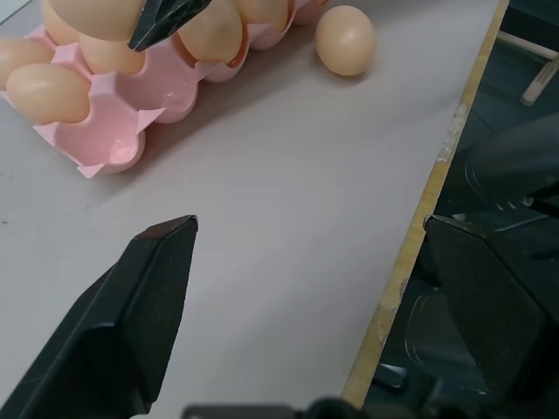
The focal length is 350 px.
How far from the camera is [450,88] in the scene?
0.229m

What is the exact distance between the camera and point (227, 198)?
20.0 centimetres

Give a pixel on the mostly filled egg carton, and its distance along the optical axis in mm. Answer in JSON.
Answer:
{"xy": [113, 143], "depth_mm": 211}

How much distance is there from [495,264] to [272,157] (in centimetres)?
15.5

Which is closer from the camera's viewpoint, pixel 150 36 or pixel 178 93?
pixel 150 36

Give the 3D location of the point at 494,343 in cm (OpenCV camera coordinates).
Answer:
(4.5, 2.8, 7.2)

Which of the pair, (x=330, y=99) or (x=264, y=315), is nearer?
(x=264, y=315)

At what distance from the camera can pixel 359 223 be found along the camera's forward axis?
0.189 m

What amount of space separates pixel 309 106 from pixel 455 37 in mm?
127

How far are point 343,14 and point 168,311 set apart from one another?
219 mm

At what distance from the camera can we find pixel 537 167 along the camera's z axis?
14.25 inches

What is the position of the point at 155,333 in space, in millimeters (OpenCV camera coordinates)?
(-26, 25, 71)

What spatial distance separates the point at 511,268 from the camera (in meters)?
0.068

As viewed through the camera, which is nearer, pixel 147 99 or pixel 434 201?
pixel 434 201

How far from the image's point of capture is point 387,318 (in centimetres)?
16.6

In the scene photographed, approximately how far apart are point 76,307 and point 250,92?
0.203 m

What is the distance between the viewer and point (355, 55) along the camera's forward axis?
0.218 m

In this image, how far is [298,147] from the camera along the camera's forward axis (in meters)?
0.214
